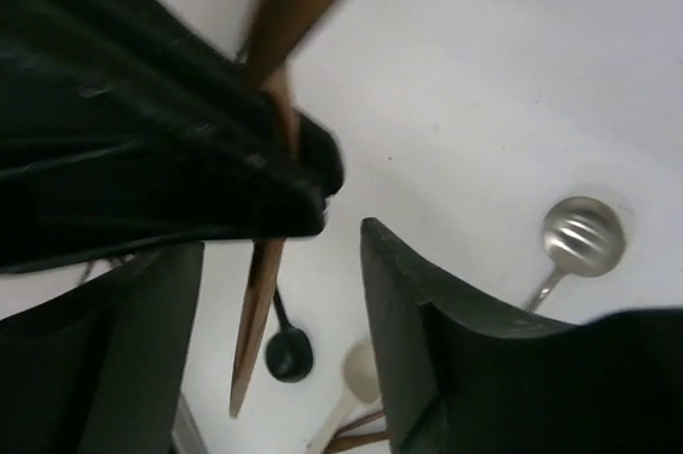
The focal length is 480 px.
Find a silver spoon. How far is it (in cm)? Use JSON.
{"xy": [584, 243], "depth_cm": 28.9}
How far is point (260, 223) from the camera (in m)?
0.10
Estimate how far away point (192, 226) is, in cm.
9.9
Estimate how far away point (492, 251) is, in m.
0.34
